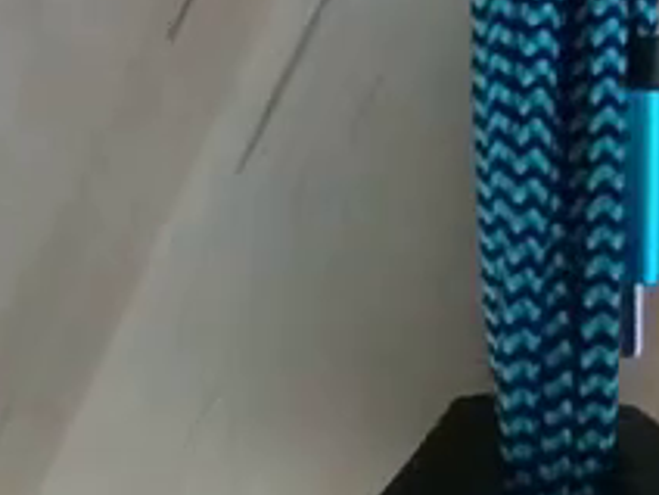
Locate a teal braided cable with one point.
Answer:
[561, 101]

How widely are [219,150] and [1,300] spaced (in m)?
0.03

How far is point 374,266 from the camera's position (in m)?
0.11

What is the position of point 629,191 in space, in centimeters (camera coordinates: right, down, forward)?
(2.8, -0.5, 9.2)

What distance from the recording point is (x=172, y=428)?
11.1cm

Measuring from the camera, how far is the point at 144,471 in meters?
0.11

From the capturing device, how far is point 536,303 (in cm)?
9.3

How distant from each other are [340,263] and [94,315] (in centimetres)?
2.7

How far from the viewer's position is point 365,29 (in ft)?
0.35

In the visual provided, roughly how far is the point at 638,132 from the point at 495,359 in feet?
0.08

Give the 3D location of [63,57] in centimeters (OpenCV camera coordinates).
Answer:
(-2.7, -2.0, 11.0)

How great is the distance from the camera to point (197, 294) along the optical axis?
0.11 m

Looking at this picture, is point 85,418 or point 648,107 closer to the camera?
point 648,107

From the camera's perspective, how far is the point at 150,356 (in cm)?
11.1

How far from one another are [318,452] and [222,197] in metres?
0.03

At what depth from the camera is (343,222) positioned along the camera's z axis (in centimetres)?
10.8
